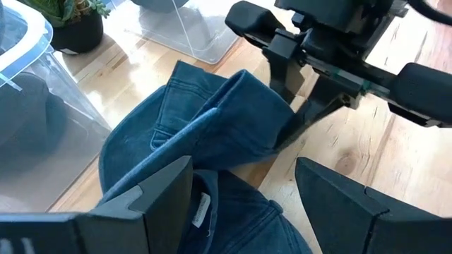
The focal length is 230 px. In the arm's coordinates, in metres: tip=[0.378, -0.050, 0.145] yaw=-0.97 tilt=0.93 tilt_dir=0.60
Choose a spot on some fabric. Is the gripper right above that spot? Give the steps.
Fabric: at (212, 118)
Going straight down, the gripper lands at: (238, 220)
Gap right in the image: about -0.021 m
Gap up in the image: about 0.051 m
Image right, in the arm's axes = (cos(yaw), sin(yaw)) = (cos(-0.97), sin(-0.97)) = (0.565, -0.825)
Image up, in the arm's axes = (-sin(yaw), cos(yaw)) = (0.825, 0.565)
Move = gap right * image right + gap up * image up = -0.021 * (0.565, -0.825) + 0.051 * (0.825, 0.565) = (0.030, 0.046) m
New position = tip + move = (0.378, -0.050) + (0.030, 0.046) = (0.408, -0.004) m
Distance to move = sqrt(0.030^2 + 0.046^2) = 0.055 m
Lined up (within 0.02 m)? 0.055 >= 0.02, so no
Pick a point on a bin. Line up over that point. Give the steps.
Bin: at (55, 129)
Going straight down, the gripper lands at: (238, 220)
Gap right in the image: about -0.206 m
Gap up in the image: about 0.095 m
Image right, in the arm's axes = (cos(yaw), sin(yaw)) = (cos(-0.97), sin(-0.97)) = (0.565, -0.825)
Image up, in the arm's axes = (-sin(yaw), cos(yaw)) = (0.825, 0.565)
Move = gap right * image right + gap up * image up = -0.206 * (0.565, -0.825) + 0.095 * (0.825, 0.565) = (-0.038, 0.224) m
New position = tip + move = (0.378, -0.050) + (-0.038, 0.224) = (0.340, 0.174) m
Distance to move = sqrt((-0.038)^2 + 0.224^2) = 0.227 m
Already lined up (within 0.02 m)? 0.227 >= 0.02, so no
